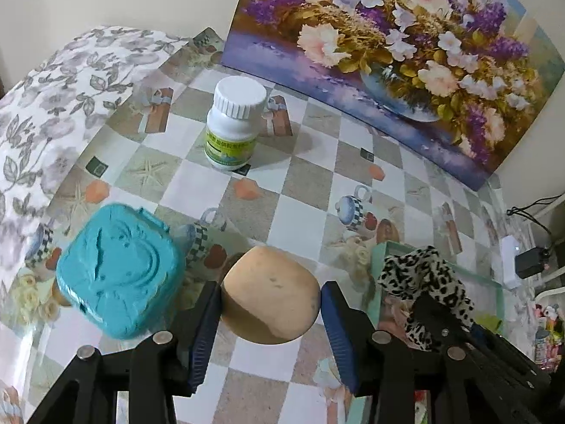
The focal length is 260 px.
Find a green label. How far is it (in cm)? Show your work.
Pixel: (228, 153)
Edge pixels: (205, 144), (251, 154)
Span in pixels = √((251 - 205)² + (154 - 144)²) = 47 px
Physical span ≈ 5.2 cm
Distance from the camera = focal length × physical span / span in pixels = 260 × 5.2 / 47 = 28.8 cm
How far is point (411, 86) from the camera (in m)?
0.353
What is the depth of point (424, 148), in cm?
42.5
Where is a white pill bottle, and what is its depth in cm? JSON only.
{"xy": [232, 128], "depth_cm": 24.3}
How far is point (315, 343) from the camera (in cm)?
24.4
